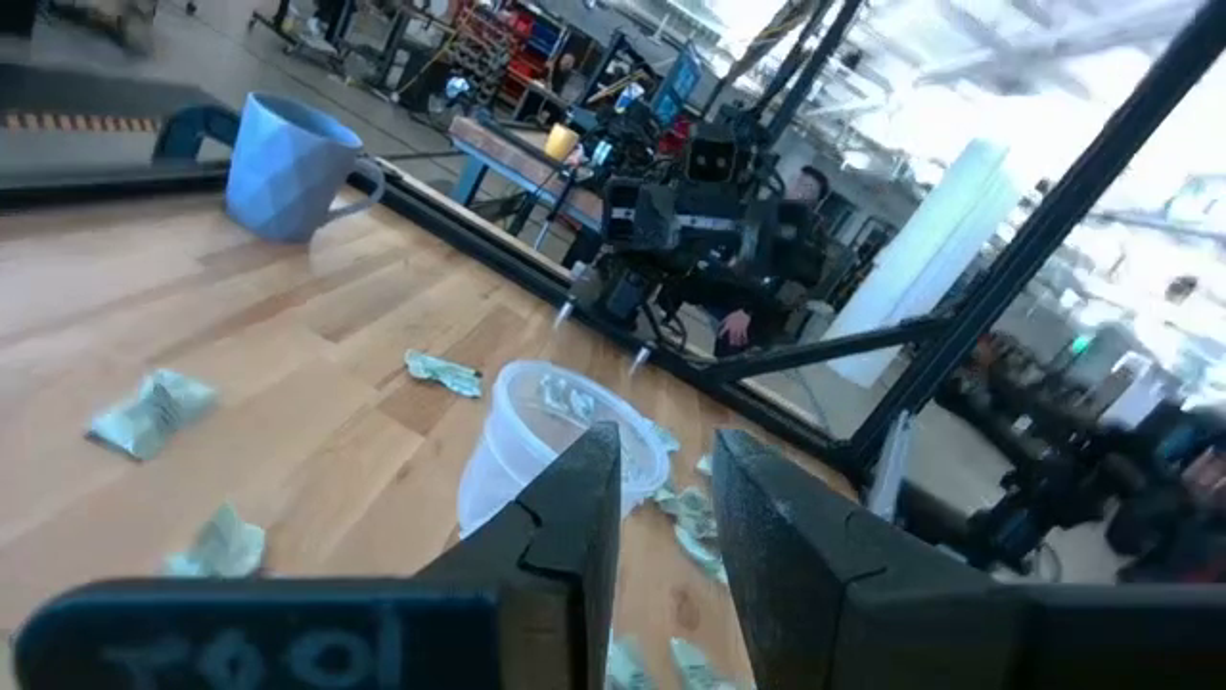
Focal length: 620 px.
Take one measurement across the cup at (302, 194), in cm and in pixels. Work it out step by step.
Real span ≈ 11.9 cm
Opposite edges: (291, 241), (323, 112)
Span in pixels = √((323 − 291)² + (241 − 112)²) = 133 px
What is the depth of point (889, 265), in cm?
384.6
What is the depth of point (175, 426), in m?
0.299
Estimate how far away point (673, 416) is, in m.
0.657
